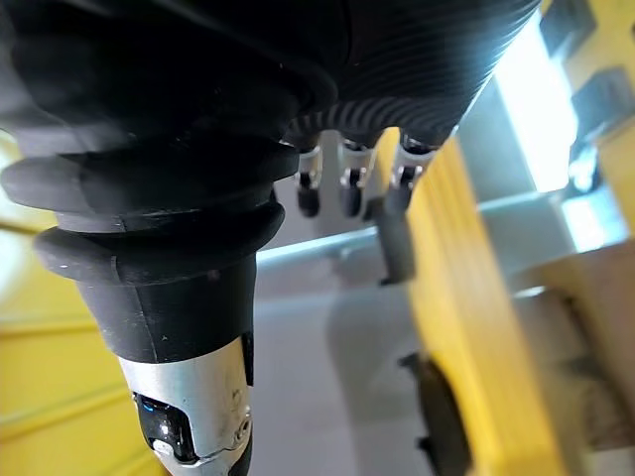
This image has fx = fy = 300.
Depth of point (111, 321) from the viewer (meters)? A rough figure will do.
0.07

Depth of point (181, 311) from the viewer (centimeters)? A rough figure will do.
7

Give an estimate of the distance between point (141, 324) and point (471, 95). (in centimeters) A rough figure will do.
11

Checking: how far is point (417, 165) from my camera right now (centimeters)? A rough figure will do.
15

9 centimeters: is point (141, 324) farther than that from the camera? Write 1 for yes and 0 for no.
0

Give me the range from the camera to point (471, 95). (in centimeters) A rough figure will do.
9

